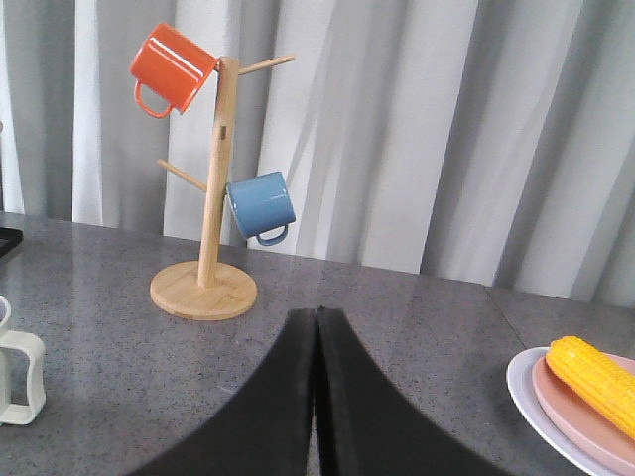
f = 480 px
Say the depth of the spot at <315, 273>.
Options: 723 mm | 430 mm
723 mm

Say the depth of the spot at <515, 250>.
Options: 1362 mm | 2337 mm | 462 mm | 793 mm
793 mm

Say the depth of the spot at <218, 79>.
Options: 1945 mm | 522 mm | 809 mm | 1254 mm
522 mm

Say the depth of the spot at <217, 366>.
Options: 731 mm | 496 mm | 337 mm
496 mm

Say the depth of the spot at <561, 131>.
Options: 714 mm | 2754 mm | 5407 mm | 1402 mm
714 mm

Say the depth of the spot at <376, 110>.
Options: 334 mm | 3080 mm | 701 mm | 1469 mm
701 mm

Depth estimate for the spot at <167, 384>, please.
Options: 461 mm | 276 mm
461 mm

